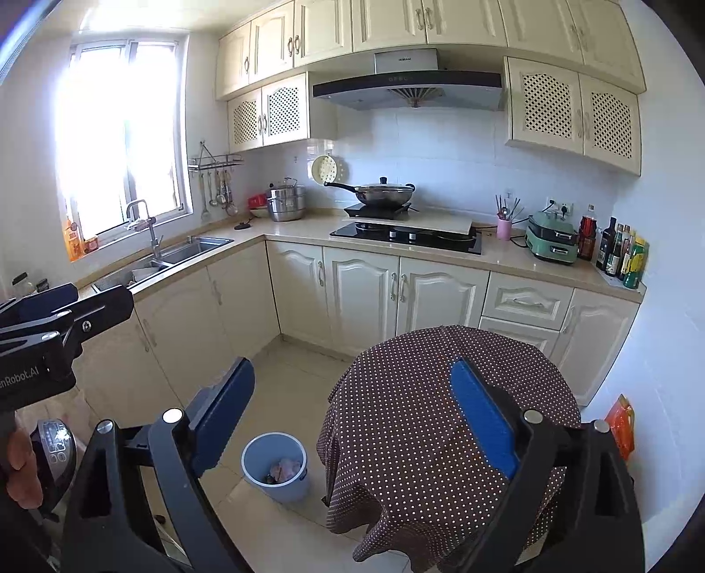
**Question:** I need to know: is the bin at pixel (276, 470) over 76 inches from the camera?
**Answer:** No

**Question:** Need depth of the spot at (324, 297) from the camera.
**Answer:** The depth is 145 centimeters.

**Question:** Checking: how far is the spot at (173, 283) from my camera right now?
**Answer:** Close to 98 centimeters.

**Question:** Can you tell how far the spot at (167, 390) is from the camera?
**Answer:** About 100 centimeters.

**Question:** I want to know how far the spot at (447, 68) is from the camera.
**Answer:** The camera is 100 centimeters from the spot at (447, 68).

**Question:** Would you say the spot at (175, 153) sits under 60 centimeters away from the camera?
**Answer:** No

